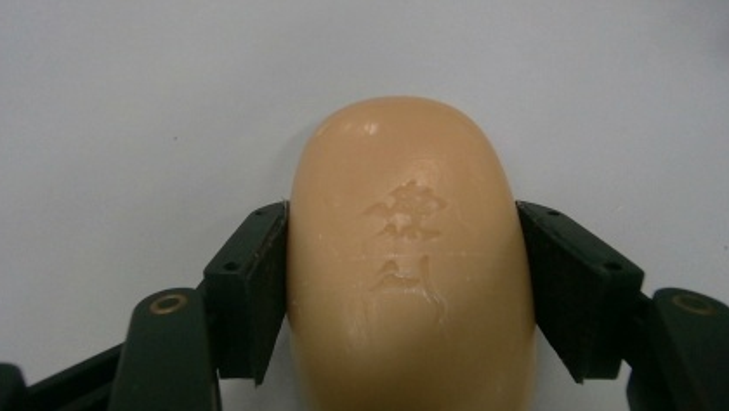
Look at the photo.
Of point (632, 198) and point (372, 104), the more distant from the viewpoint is point (632, 198).
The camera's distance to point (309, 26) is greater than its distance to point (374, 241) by 6.2cm.
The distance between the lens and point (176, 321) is 6.0cm.
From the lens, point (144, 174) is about 11.9cm away.
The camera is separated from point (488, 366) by 7.2cm.
